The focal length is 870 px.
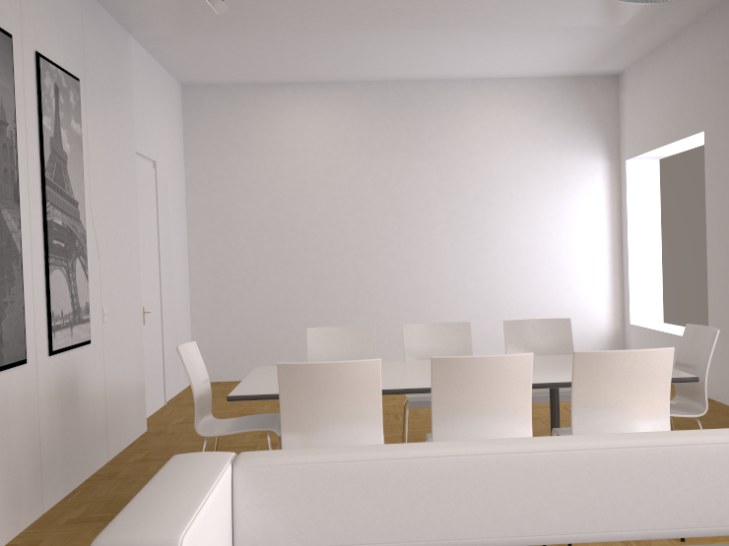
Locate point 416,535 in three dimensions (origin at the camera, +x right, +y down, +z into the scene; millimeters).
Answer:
(137, 697, 2303)

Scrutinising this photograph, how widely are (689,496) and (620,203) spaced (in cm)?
851

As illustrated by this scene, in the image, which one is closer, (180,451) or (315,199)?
(180,451)

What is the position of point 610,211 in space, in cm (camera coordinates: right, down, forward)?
(296, -75, 1041)

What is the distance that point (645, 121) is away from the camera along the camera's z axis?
30.9 ft

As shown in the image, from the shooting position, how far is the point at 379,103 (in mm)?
10368

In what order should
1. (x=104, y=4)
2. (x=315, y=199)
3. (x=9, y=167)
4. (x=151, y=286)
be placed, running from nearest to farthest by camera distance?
1. (x=9, y=167)
2. (x=104, y=4)
3. (x=151, y=286)
4. (x=315, y=199)

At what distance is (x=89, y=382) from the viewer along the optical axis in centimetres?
594

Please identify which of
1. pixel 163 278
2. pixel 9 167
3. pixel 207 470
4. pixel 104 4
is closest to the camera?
pixel 207 470

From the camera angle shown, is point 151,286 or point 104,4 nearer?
point 104,4

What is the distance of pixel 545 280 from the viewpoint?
34.2 ft

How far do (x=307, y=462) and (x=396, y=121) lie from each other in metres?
8.38

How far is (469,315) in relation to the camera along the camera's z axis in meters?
10.4

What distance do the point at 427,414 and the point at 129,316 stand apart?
8.71 feet

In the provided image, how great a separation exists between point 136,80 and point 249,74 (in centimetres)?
187

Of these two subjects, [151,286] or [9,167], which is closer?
[9,167]

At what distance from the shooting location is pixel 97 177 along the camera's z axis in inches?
248

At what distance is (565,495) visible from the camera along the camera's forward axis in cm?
232

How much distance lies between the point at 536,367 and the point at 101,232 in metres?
3.29

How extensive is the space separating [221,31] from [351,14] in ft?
3.86

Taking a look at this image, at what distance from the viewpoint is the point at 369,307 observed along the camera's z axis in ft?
34.1

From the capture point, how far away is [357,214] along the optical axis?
34.1 feet

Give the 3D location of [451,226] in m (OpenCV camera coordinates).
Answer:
(1.04, -0.55, 10.39)
